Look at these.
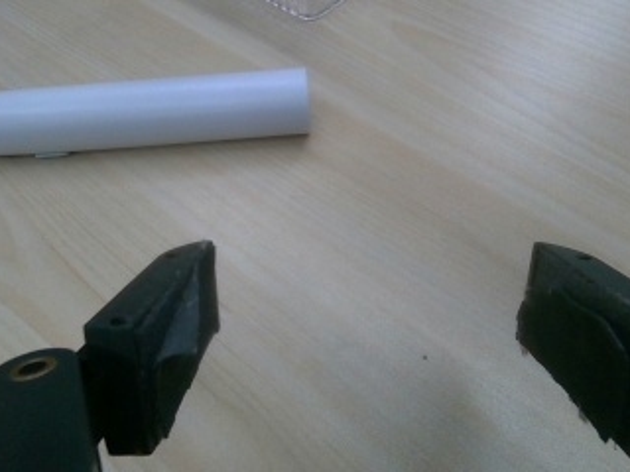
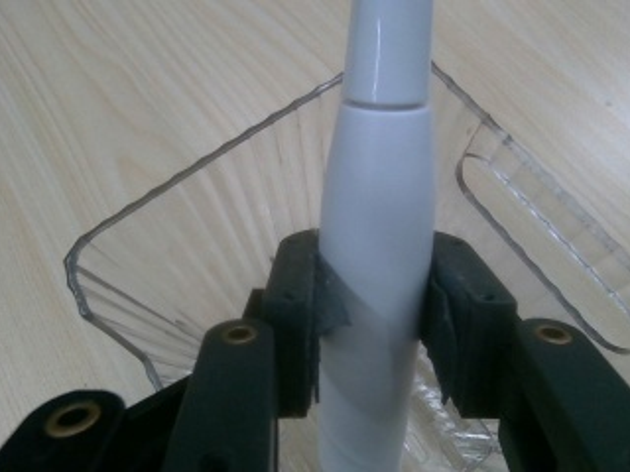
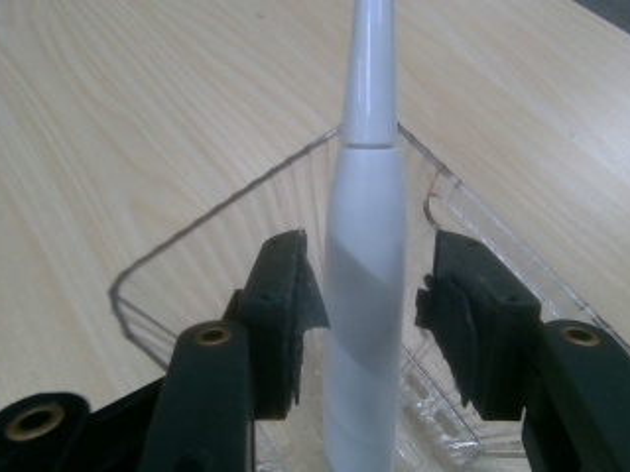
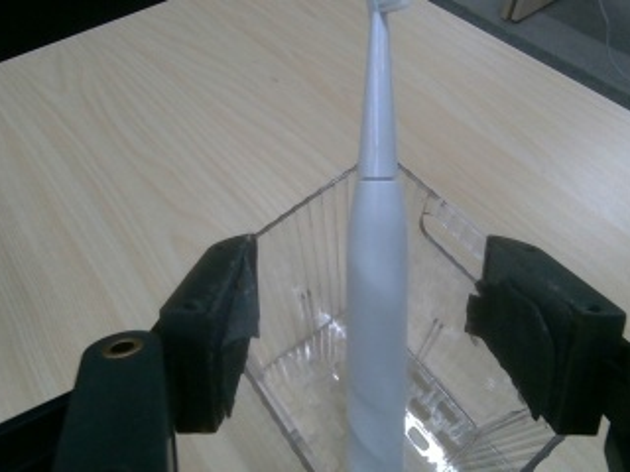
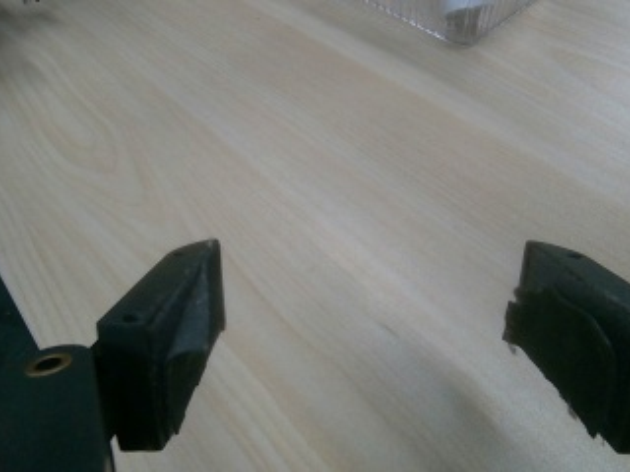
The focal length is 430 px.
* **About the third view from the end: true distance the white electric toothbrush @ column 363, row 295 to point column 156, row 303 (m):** 0.16
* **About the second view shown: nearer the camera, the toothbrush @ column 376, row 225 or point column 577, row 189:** toothbrush @ column 376, row 225
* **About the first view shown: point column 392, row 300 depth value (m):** 0.15
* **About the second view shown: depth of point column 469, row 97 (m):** 0.24
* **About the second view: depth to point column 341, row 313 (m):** 0.09
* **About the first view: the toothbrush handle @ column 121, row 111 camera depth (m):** 0.17
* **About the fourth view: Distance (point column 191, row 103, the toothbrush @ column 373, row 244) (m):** 0.29
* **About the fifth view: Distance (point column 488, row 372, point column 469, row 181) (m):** 0.08
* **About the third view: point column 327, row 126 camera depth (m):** 0.28
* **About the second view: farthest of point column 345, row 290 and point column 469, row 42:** point column 469, row 42
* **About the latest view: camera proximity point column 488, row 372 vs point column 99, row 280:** point column 488, row 372
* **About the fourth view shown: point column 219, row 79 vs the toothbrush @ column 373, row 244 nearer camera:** toothbrush @ column 373, row 244
